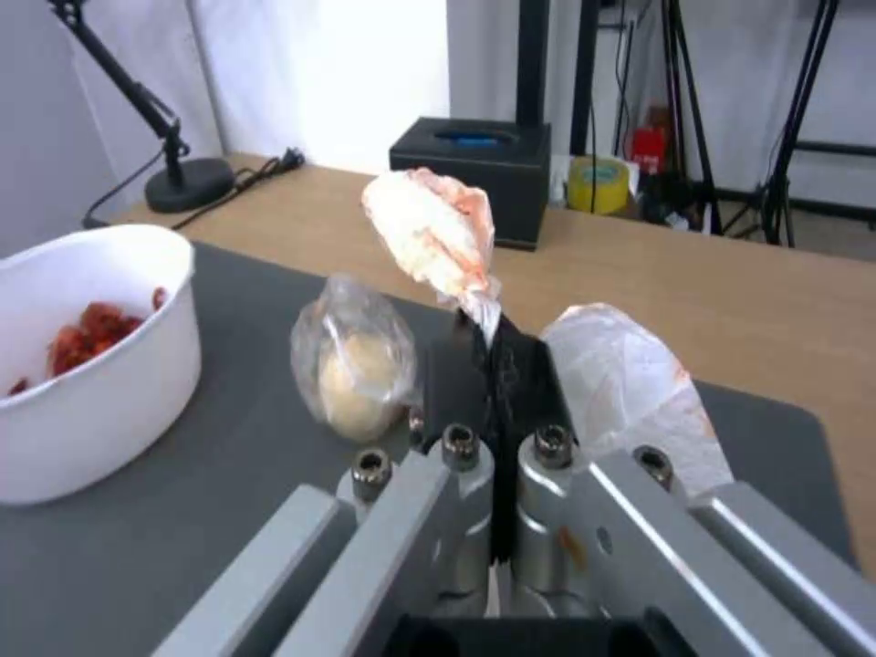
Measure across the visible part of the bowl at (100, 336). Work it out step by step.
Physical size ≈ 22.5 cm
Edges: (100, 229), (100, 479)
Size in pixels = 479 − 229 = 250 px
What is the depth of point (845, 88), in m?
2.142
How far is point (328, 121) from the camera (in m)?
0.820
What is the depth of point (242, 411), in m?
0.419
